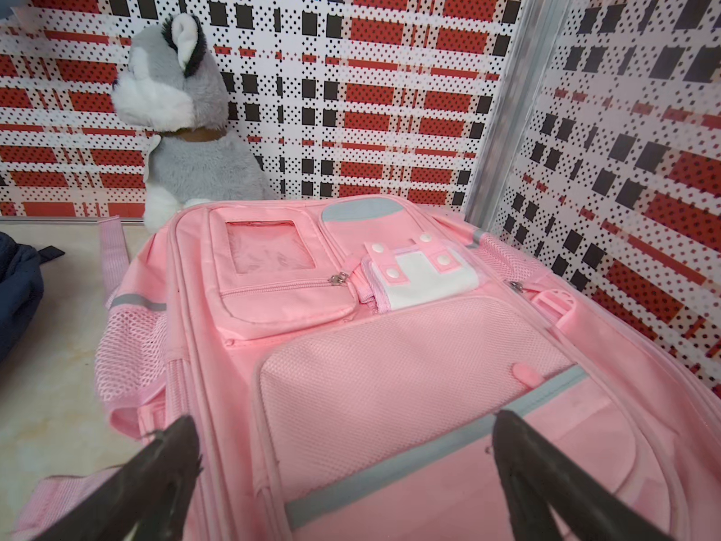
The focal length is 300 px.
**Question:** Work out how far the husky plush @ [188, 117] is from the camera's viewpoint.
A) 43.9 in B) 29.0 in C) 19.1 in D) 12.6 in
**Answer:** D

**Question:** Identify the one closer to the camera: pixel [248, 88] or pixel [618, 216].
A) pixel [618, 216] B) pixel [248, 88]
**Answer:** A

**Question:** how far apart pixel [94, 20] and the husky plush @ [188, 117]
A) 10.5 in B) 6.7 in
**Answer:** B

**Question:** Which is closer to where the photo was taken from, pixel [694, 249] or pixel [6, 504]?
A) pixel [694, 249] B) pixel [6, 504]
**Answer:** B

